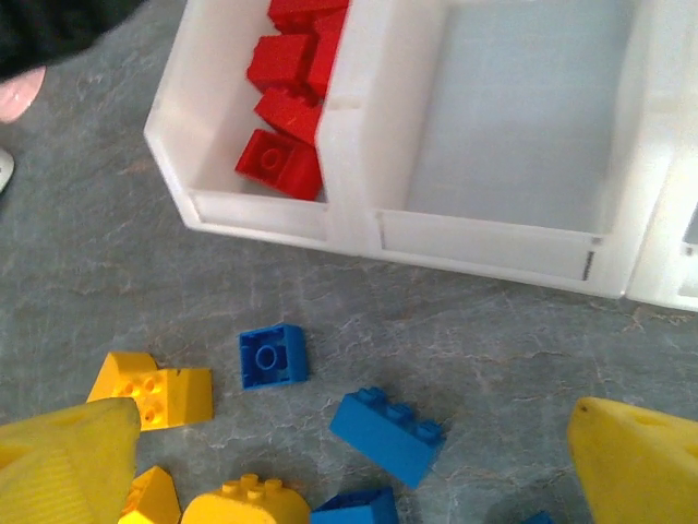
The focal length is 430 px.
[request] To switch this shot from landscape to portrait, suppose you rotate it a quarter turn to the left, counterclockwise. Would the large blue block @ (404, 444) then sit below or above the yellow brick @ (245, 501)?
[reply] above
[request] If this image were rotated 180 degrees, which side of the gripper would the yellow brick @ (245, 501) be on, left or right?
[reply] right
